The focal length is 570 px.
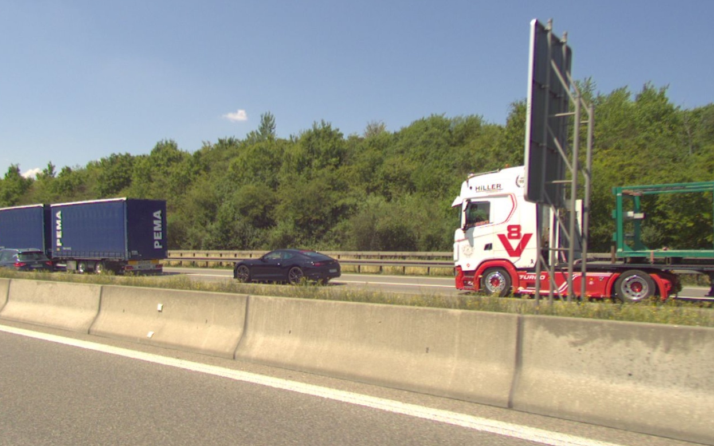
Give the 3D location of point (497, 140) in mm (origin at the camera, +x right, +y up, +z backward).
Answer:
(10375, 6011, -45178)

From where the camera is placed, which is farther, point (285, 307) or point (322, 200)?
point (322, 200)

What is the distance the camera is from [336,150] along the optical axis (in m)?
51.2

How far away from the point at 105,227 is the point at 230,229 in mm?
20872

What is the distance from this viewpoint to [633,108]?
41.9m

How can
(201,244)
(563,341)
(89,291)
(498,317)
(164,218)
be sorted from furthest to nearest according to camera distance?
1. (201,244)
2. (164,218)
3. (89,291)
4. (498,317)
5. (563,341)

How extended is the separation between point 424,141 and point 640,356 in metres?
46.5

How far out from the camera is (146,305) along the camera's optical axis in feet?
27.8

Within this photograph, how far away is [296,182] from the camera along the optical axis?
4772 cm

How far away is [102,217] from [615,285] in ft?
79.0

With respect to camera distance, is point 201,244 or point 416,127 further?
point 416,127

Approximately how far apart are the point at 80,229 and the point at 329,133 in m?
26.5

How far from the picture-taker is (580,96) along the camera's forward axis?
689cm

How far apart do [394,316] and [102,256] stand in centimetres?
2657

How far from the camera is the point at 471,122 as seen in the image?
5292 centimetres

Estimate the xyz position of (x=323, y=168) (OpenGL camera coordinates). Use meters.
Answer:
(-3.15, 4.85, -52.34)

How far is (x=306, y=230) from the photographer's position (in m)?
46.6

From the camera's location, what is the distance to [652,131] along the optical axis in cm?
4038

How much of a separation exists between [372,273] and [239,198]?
22.5 meters

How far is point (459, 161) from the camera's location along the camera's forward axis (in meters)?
46.9

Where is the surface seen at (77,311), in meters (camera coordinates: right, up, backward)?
(-4.92, -1.51, -9.49)

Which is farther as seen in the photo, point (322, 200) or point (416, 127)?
point (416, 127)

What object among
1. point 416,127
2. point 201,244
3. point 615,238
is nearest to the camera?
point 615,238
